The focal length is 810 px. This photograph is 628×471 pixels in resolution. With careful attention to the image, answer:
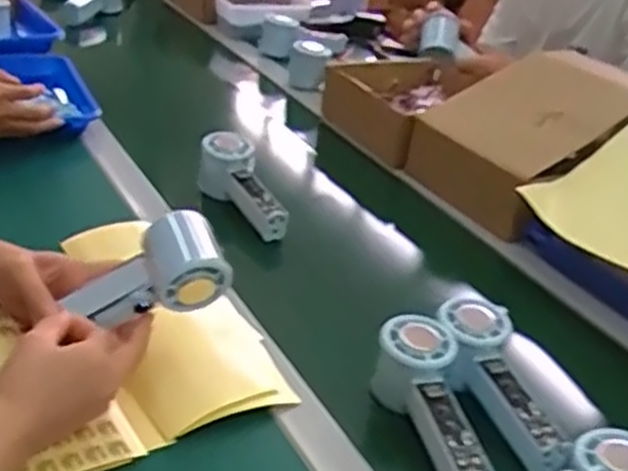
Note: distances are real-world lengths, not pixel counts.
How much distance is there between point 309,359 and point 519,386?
0.245 meters

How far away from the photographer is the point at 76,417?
517mm

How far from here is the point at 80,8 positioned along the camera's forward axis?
1.402m

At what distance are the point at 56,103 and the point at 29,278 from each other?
38.7 cm

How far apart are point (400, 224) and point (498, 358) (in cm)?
41.3

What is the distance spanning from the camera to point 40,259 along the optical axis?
61.9cm

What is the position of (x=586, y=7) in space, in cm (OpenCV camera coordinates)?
(43.8, -36.6, 136.1)

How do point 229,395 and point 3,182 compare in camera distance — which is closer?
point 229,395

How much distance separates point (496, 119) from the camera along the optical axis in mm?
947

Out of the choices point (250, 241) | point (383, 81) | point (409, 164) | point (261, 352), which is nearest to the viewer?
point (261, 352)

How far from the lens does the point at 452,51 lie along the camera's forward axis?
125.2cm

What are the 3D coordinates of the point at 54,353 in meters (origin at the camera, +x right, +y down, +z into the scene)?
(-0.173, 0.079, 0.527)

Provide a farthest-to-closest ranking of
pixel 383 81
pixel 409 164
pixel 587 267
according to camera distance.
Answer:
pixel 383 81
pixel 409 164
pixel 587 267

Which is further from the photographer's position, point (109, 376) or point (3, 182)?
point (3, 182)

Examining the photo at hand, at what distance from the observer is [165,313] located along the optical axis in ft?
1.994

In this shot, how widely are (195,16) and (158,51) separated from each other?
0.196 m

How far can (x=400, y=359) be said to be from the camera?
608 millimetres

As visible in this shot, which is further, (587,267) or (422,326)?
(587,267)

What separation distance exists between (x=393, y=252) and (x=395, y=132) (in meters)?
0.230

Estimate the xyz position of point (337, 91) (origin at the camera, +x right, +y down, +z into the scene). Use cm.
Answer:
(3.0, -19.0, 109.1)

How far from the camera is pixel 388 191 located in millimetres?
1037

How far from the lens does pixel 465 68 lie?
1232 mm

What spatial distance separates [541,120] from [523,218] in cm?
14.3
